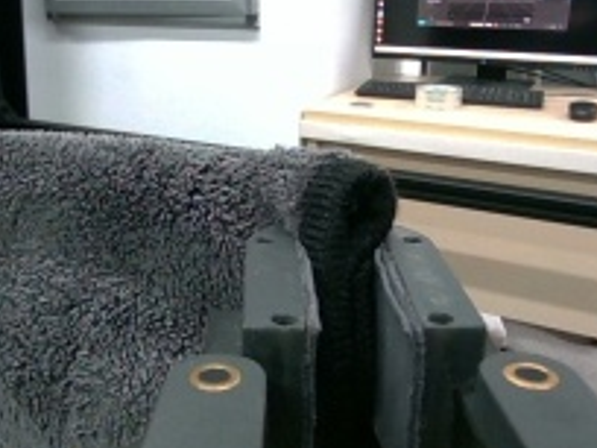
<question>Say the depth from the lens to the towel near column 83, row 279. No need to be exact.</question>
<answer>12 cm</answer>
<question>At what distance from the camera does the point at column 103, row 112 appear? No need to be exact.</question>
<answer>171 cm</answer>
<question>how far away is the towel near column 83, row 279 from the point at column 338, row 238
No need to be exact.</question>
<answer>5 cm</answer>
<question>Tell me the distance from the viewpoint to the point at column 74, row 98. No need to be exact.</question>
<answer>175 cm</answer>
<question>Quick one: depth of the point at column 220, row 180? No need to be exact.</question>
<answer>10 cm</answer>
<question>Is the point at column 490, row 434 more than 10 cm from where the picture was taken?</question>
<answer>nope</answer>
